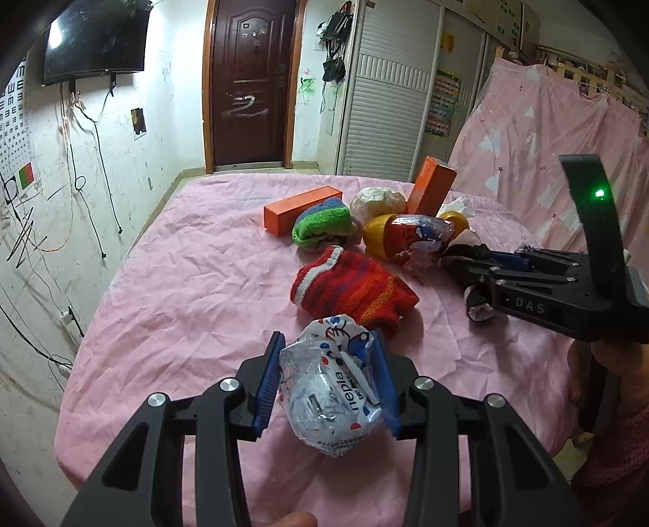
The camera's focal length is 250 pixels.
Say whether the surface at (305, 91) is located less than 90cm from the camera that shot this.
no
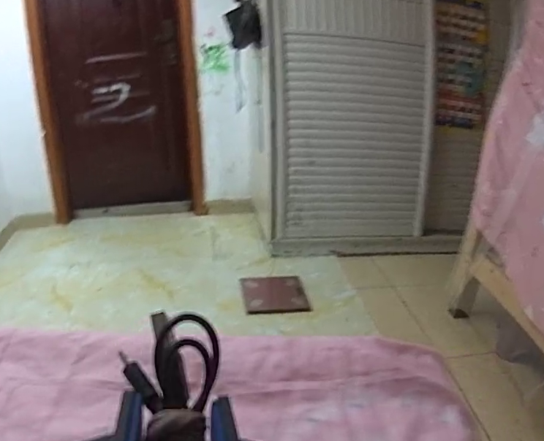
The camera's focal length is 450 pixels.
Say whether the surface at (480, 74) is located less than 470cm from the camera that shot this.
yes
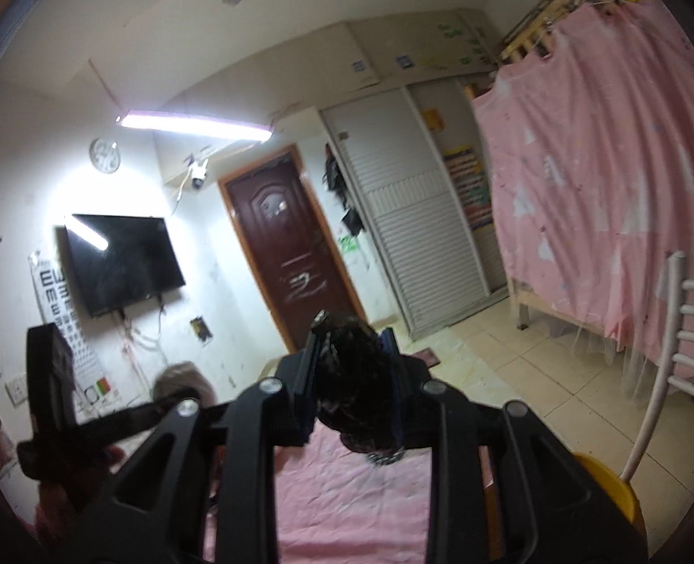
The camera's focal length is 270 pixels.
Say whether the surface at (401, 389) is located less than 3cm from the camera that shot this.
no
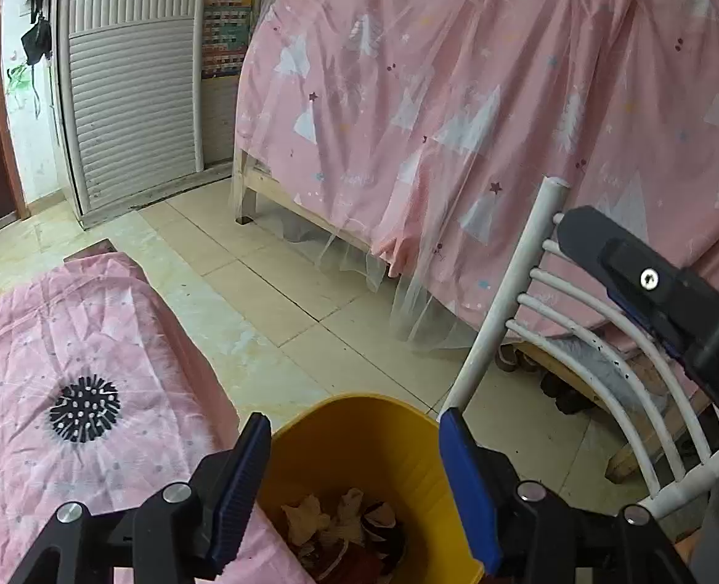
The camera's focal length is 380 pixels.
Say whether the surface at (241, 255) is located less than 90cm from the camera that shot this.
no
